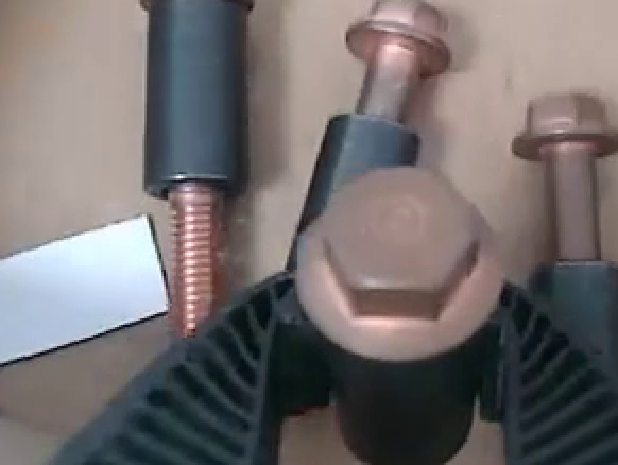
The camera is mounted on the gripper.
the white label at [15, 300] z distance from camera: 7.1 in.
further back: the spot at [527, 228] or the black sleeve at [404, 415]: The spot at [527, 228].
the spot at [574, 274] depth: 6.5 in.
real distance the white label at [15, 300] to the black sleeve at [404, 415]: 3.5 in.
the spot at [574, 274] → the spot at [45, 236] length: 3.7 in.
